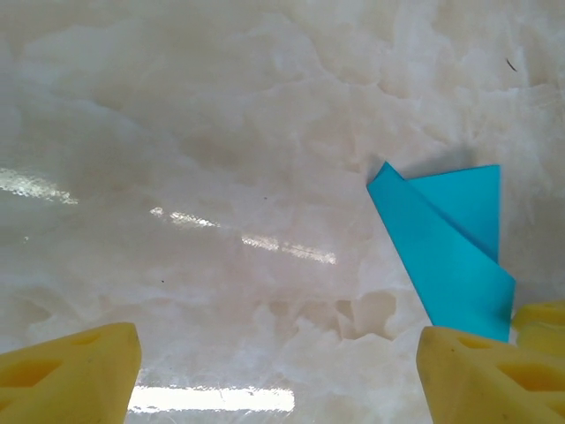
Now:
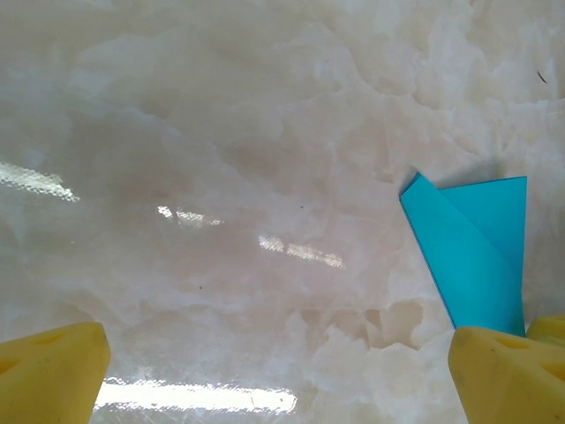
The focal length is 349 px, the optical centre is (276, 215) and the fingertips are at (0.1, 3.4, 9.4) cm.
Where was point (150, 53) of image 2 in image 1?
[101, 45]
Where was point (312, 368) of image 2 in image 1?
[282, 360]
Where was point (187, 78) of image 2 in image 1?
[141, 69]
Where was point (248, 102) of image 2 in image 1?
[206, 93]
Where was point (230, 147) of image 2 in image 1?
[189, 138]
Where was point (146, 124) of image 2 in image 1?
[99, 116]
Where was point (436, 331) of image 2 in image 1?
[410, 320]
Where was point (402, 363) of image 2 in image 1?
[376, 353]
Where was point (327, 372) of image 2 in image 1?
[299, 364]
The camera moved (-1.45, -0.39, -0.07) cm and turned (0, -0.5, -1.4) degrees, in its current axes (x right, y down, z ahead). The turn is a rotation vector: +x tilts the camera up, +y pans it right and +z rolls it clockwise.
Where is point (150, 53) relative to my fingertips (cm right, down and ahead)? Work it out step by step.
Same point in image 1: (101, 45)
Lens distortion: small
With the camera's turn undone = (101, 45) rotated by (0, 0.5, 1.4) degrees = (109, 42)
Shift in x = 109 - 150 = -41 px
Pixels from centre = 109 - 276 = -167 px
Depth = (focal length × move right - pixels from centre × move ahead) / shift = (349 × (-1.45) - (-167) × (-0.07)) / (-41) = (-506.05 - 11.69) / (-41) = -517.74 / (-41) = 12.6 cm
Right of the camera = (x - centre x) × depth / focal length = (150 - 276) × 12.6 / 349 = -4.5 cm
Down from the camera = (y - centre y) × depth / focal length = (53 - 215) × 12.6 / 349 = -5.8 cm
From the fingertips = (right, down, depth) - fingertips = (-4.5, -5.8, 12.6) - (0.1, 3.4, 9.4) = (-4.6, -9.2, 3.2) cm
Is that point where the fingertips would close? no
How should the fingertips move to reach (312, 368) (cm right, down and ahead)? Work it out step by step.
Same point in image 1: (282, 360)
Lens distortion: small
With the camera's turn undone = (282, 360) rotated by (0, 0.5, 1.4) degrees = (282, 360)
Shift in x = 282 - 312 = -30 px
Pixels from centre = 282 - 276 = 6 px
Depth = (focal length × move right - pixels from centre × move ahead) / shift = (349 × (-1.45) - 6 × (-0.07)) / (-30) = (-506.05 - (-0.42)) / (-30) = -505.63 / (-30) = 16.9 cm
Right of the camera = (x - centre x) × depth / focal length = (312 - 276) × 16.9 / 349 = 1.7 cm
Down from the camera = (y - centre y) × depth / focal length = (368 - 215) × 16.9 / 349 = 7.4 cm
From the fingertips = (right, down, depth) - fingertips = (1.7, 7.4, 16.9) - (0.1, 3.4, 9.4) = (1.6, 4.0, 7.5) cm
Is that point where the fingertips would close? no
